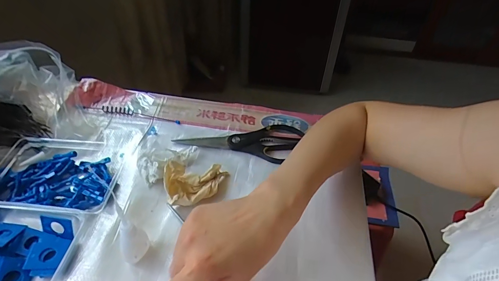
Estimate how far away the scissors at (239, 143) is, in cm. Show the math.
Opposite edges: (172, 140), (282, 162)
True size parallel to the image plane ≈ 19.2 cm
Size in pixels = √((282 - 172)² + (162 - 140)²) = 112 px
Focal length ≈ 300 px
Depth = focal length × true size / size in pixels = 300 × 19.2 / 112 = 51.4 cm
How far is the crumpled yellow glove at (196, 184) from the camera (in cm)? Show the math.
Opposite edges: (163, 175), (228, 175)
True size parallel to the image plane ≈ 9.0 cm
Size in pixels = 228 - 163 = 65 px
Depth = focal length × true size / size in pixels = 300 × 9.0 / 65 = 41.5 cm
